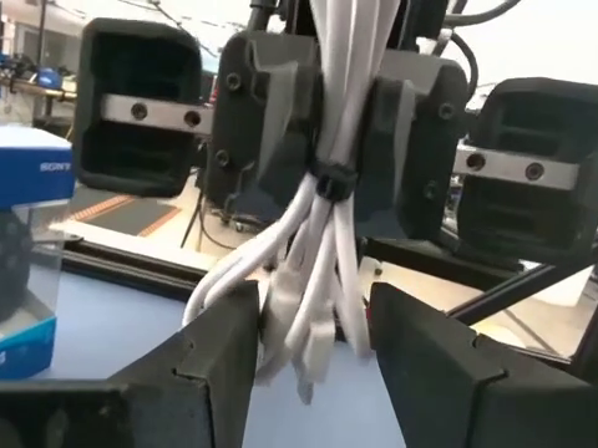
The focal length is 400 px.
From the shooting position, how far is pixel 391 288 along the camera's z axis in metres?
0.101

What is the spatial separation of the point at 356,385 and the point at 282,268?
16.33 inches

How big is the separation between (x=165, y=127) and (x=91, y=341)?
0.356 metres

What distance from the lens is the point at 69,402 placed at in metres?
0.033

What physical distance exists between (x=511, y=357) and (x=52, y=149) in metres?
0.311

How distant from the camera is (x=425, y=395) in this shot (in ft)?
0.248

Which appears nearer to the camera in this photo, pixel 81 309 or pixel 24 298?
pixel 24 298

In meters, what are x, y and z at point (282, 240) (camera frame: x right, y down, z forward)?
(-0.004, 0.004, 0.095)

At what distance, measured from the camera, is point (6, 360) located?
0.300 meters

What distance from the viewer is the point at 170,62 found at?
131mm

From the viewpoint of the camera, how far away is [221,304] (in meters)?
0.086

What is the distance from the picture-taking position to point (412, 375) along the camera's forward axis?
8.0cm

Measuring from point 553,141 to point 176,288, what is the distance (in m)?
0.518

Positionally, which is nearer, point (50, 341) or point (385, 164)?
point (385, 164)

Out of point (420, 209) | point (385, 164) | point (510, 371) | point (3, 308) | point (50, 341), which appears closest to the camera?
point (510, 371)

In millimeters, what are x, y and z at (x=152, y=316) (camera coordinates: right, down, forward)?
(-181, 114, 487)

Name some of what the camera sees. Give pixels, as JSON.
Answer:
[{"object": "tie", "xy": [333, 187]}]

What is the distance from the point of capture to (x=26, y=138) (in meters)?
0.278
